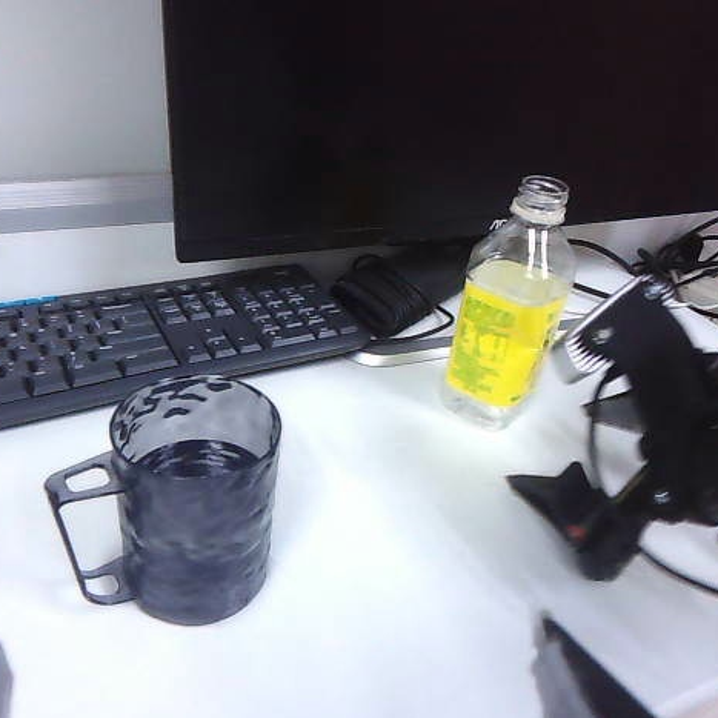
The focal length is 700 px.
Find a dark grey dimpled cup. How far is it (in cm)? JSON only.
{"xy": [194, 495], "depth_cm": 28.9}
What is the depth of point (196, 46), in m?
0.414
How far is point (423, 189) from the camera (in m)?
0.535
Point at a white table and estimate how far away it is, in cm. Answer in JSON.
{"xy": [368, 538], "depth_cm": 39.5}
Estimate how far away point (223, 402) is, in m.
0.348
